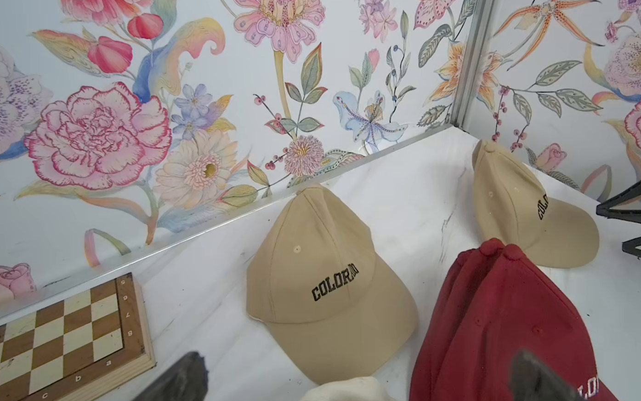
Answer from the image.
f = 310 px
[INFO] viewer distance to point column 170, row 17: 40.8 cm.
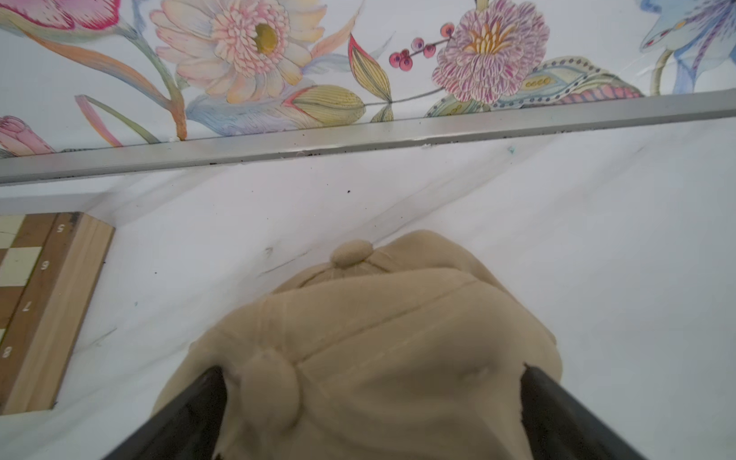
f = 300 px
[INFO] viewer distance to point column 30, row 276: 19.6 cm.
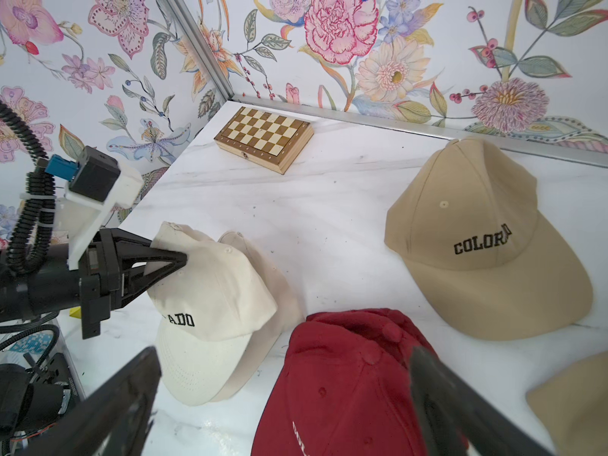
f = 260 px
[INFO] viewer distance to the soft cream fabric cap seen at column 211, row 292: 28.2 cm.
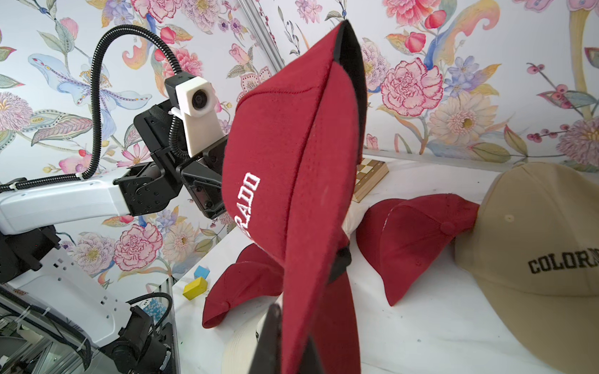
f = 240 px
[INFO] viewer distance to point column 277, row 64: 86.8 cm.
